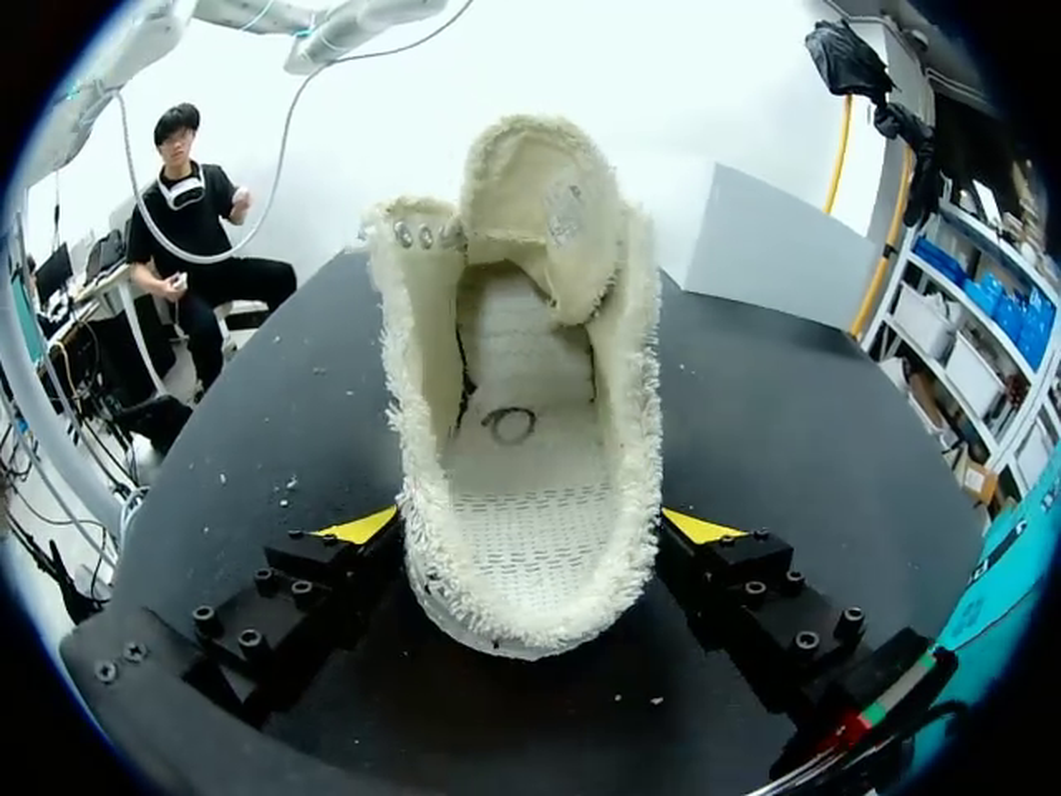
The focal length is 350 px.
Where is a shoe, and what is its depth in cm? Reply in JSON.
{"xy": [503, 546], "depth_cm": 10.4}
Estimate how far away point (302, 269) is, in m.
1.481
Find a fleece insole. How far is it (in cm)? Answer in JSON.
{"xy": [524, 465], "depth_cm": 13.1}
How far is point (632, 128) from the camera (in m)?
1.048
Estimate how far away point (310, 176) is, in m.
1.159
